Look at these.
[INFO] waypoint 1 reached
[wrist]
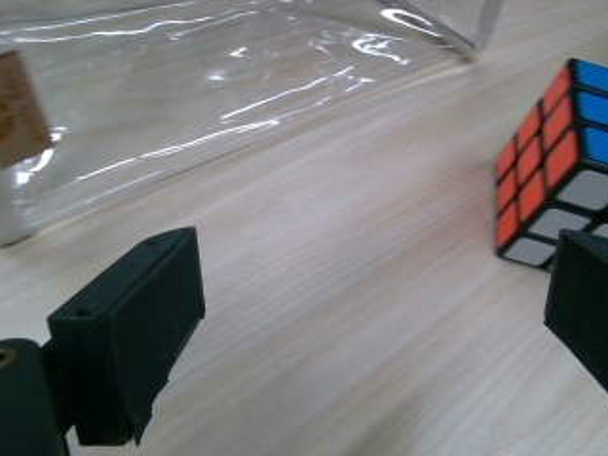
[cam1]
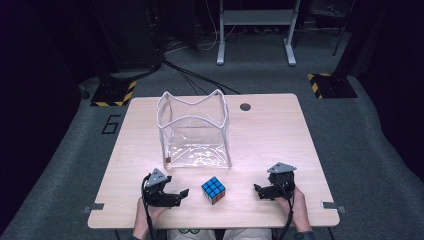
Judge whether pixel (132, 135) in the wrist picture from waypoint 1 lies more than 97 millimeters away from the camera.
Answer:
Yes
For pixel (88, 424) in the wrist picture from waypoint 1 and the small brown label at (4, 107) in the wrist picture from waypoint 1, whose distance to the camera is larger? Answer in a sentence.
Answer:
Of pixel (88, 424) in the wrist picture from waypoint 1 and the small brown label at (4, 107) in the wrist picture from waypoint 1, the more distant from the viewpoint is the small brown label at (4, 107) in the wrist picture from waypoint 1.
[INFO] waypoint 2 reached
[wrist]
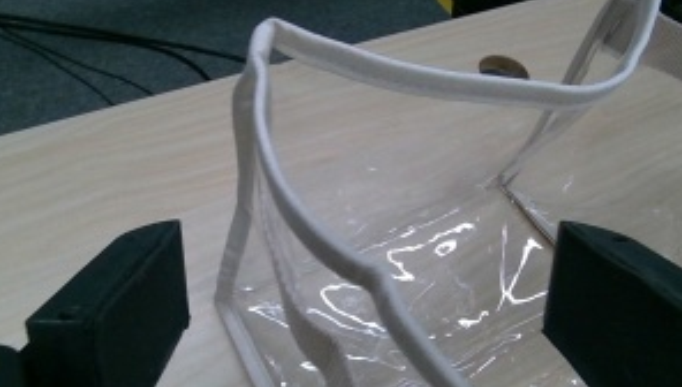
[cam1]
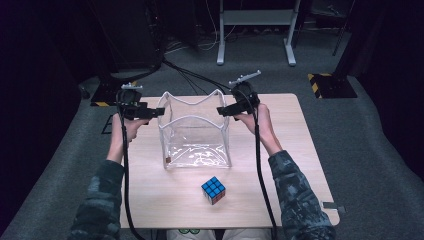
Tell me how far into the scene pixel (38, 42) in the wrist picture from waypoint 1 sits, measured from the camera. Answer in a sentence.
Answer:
In camera coordinates, pixel (38, 42) in the wrist picture from waypoint 1 has a depth of 208 millimeters.
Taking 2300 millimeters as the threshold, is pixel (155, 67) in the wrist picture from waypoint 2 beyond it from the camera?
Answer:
No
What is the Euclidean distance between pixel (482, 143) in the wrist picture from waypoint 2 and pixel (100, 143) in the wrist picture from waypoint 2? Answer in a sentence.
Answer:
The actual distance between pixel (482, 143) in the wrist picture from waypoint 2 and pixel (100, 143) in the wrist picture from waypoint 2 is close to 311 millimeters.
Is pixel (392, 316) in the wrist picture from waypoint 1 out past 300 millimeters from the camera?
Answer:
No
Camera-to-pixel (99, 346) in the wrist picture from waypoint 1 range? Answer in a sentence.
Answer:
The scene depth at pixel (99, 346) in the wrist picture from waypoint 1 is 63 millimeters.
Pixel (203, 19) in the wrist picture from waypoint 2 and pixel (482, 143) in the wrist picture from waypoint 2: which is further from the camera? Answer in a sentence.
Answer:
Between pixel (203, 19) in the wrist picture from waypoint 2 and pixel (482, 143) in the wrist picture from waypoint 2, the object deeper in the scene is pixel (203, 19) in the wrist picture from waypoint 2.
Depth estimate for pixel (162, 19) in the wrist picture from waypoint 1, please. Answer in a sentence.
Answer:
Judging by eye, pixel (162, 19) in the wrist picture from waypoint 1 is 230 millimeters from the camera.
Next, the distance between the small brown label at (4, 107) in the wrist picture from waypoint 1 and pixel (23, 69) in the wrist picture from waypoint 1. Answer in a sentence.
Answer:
A straight line from the small brown label at (4, 107) in the wrist picture from waypoint 1 to pixel (23, 69) in the wrist picture from waypoint 1 would be 12 millimeters long.
